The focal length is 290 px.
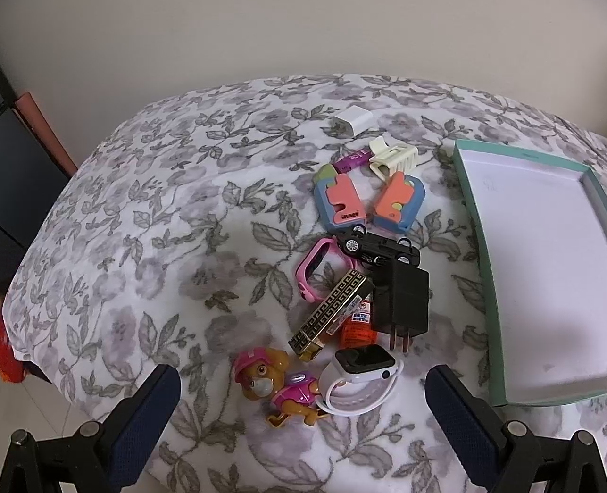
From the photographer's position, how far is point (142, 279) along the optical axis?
305mm

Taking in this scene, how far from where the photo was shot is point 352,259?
0.250m

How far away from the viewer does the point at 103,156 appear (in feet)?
1.869

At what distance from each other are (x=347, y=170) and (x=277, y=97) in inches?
10.80

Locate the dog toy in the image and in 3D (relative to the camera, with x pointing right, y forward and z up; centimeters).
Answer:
(276, 387), at (-1.9, 18.9, -10.0)

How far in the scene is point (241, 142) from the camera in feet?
1.395

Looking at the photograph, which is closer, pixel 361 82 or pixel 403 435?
pixel 403 435

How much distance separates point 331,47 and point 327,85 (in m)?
0.100

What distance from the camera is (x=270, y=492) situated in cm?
15.9

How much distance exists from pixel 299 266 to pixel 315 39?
0.503 meters

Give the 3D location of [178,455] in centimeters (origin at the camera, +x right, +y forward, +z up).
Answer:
(-11.0, 18.5, -17.7)

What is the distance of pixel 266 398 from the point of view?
8.15 inches

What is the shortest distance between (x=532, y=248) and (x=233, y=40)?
2.242 feet

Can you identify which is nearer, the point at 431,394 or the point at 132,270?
the point at 431,394

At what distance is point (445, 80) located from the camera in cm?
45.0

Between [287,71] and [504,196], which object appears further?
[287,71]

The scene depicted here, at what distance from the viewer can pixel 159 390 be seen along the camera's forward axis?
8.2 cm

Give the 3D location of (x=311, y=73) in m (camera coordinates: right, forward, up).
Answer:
(0.019, 0.547, 0.376)
